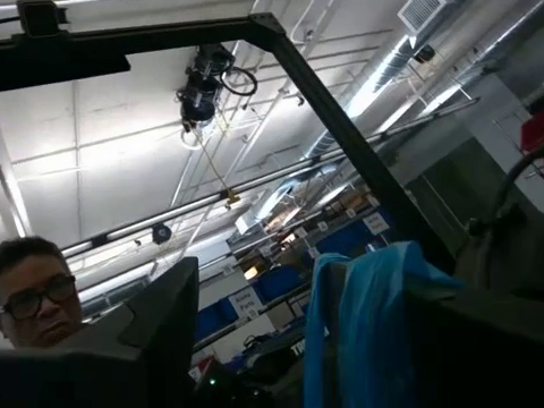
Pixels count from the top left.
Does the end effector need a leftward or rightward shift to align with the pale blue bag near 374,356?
Right.
